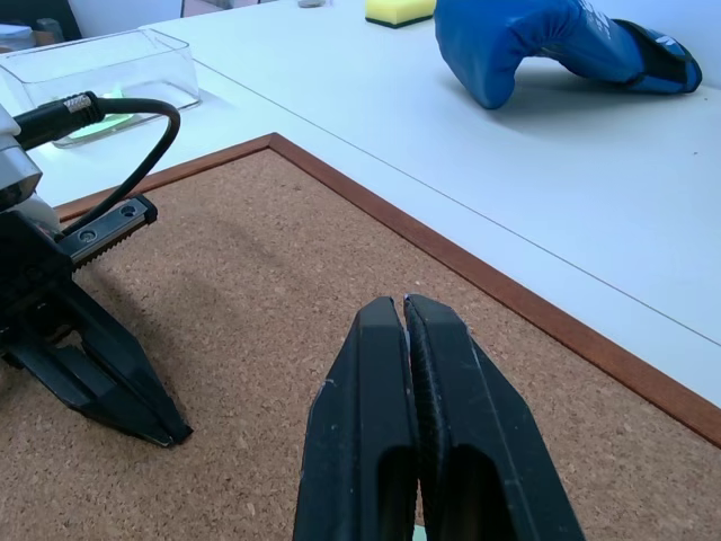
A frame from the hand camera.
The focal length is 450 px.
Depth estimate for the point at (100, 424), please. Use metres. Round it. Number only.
0.18
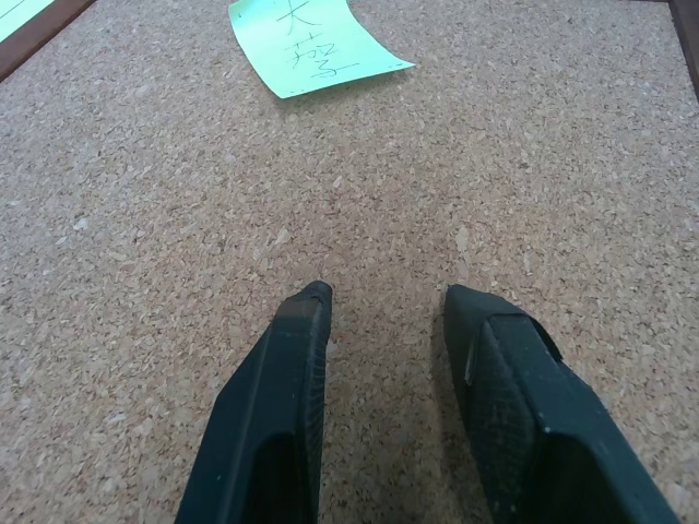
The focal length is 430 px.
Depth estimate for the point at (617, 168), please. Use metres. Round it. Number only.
0.13
